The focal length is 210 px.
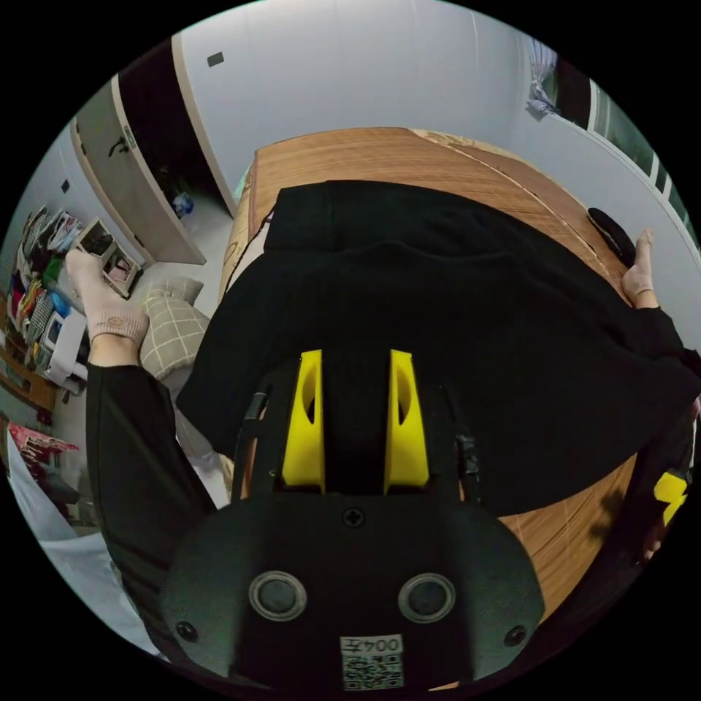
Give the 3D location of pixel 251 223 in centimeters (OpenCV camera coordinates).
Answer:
(-19.0, -24.8, 31.0)

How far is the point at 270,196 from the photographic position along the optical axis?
35.2 cm

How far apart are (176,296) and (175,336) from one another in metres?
0.184

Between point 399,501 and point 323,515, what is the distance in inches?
0.87

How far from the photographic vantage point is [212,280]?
120.9 cm

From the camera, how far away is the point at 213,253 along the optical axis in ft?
4.389

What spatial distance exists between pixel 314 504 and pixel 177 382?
0.402m

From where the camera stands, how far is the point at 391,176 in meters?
0.361

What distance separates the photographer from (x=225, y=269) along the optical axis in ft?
0.970

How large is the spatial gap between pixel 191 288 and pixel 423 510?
0.672 m

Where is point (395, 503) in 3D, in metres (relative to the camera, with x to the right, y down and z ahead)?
(0.012, 0.042, 0.050)

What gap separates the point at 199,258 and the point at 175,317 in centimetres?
138.3

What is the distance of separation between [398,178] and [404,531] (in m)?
0.558

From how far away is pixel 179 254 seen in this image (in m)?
1.179

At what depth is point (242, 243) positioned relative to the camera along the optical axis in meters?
0.299

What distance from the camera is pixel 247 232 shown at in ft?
1.001

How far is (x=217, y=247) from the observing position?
1.362 m

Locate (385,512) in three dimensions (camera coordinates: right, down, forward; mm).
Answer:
(9, 44, 47)
